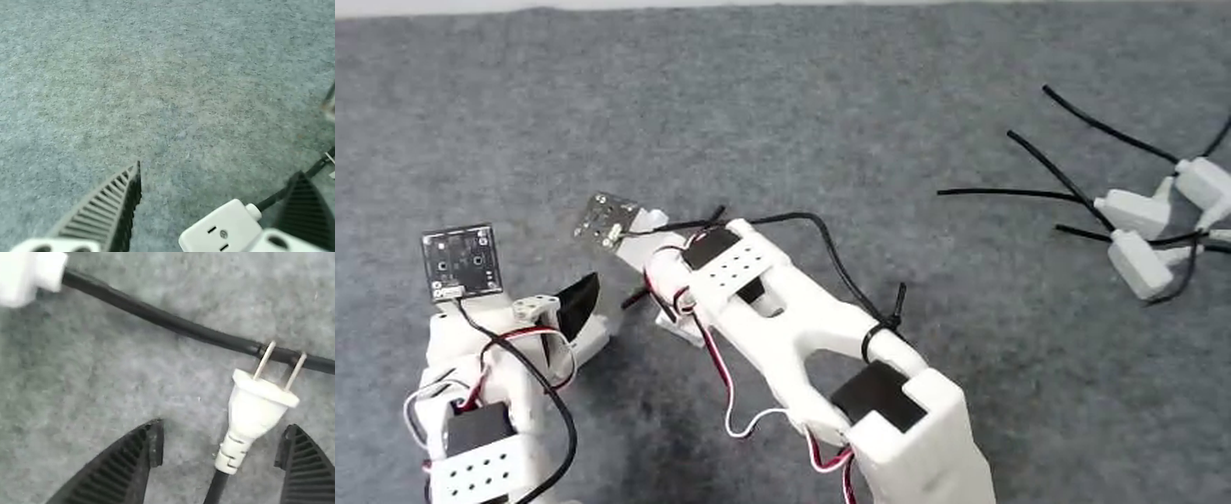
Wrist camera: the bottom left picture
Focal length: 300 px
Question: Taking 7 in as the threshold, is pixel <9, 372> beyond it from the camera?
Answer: No.

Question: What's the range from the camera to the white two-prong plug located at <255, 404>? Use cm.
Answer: Around 10.7 cm.

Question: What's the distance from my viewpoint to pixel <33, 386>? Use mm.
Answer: Around 111 mm.

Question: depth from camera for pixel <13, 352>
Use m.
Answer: Around 0.109 m.

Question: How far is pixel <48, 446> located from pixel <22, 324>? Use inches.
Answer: Around 1.7 in.

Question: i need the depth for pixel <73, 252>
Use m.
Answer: Around 0.103 m.

